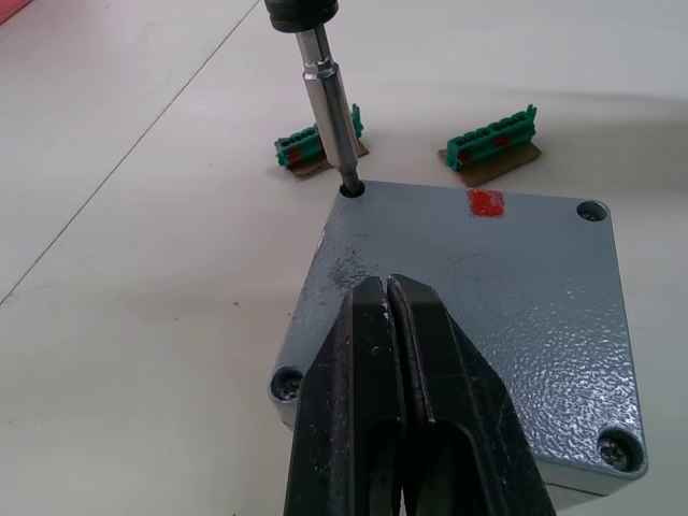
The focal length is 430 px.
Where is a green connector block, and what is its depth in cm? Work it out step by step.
Location: (467, 149)
Endpoints: (445, 159), (533, 121)
Size in pixels = sqrt((533 - 445)^2 + (159 - 121)^2) = 96 px
Physical size ≈ 4.7 cm
Distance = focal length * physical size / size in pixels = 430 * 4.7 / 96 = 21.1 cm
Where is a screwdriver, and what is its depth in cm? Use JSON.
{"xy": [302, 18], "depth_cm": 8.7}
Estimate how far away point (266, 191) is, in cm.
21.8
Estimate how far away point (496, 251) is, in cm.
11.1
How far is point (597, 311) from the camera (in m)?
0.10
